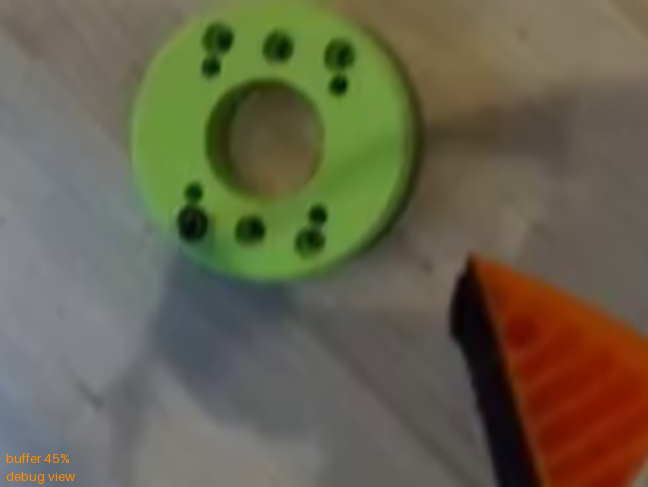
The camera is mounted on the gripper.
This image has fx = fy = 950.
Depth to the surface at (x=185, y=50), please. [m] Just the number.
0.292
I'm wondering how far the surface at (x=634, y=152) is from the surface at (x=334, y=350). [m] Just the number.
0.108
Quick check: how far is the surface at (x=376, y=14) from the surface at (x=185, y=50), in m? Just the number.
0.060
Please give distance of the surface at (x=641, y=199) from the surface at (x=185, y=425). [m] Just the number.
0.161
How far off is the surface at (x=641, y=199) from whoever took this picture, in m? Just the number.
0.293
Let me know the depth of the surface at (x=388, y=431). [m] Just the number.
0.312
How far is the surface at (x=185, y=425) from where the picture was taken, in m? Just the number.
0.322
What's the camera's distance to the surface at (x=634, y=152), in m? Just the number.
0.292
